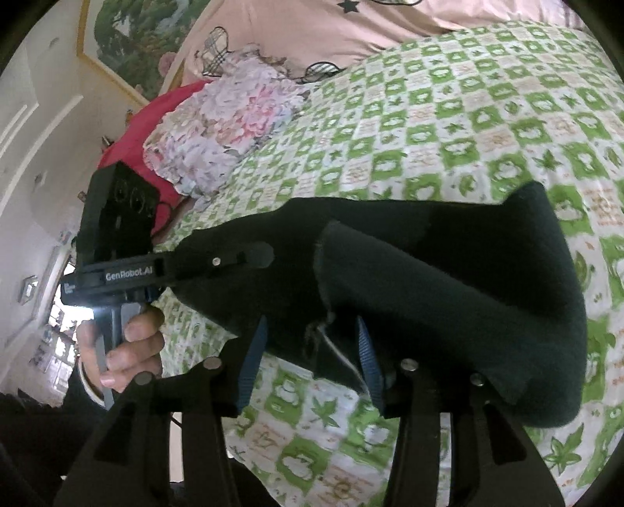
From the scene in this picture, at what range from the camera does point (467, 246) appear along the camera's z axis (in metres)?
0.12

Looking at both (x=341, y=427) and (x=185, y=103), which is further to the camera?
(x=185, y=103)

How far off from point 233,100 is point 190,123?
12.4cm

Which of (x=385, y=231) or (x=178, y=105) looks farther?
(x=178, y=105)

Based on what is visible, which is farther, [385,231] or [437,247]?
[385,231]

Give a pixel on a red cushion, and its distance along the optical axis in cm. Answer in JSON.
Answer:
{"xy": [133, 137], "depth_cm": 51.0}

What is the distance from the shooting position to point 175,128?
494 millimetres

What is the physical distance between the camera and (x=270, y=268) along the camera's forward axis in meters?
0.24

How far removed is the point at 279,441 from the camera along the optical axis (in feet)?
0.49

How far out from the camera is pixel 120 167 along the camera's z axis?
133 mm

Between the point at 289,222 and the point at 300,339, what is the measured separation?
0.401 feet

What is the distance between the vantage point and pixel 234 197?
463mm

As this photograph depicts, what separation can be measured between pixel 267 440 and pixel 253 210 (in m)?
0.33

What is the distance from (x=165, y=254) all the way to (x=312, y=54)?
0.57 meters

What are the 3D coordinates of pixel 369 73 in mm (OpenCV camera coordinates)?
(115, -352, 348)

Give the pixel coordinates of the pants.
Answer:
(449, 281)

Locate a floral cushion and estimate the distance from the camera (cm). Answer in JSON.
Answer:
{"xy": [218, 129], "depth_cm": 49.2}

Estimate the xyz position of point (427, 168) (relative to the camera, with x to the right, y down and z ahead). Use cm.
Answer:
(11.1, -8.4, 19.6)

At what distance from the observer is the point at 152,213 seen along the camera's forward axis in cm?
19.4

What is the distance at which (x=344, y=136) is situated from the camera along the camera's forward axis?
1.040 feet
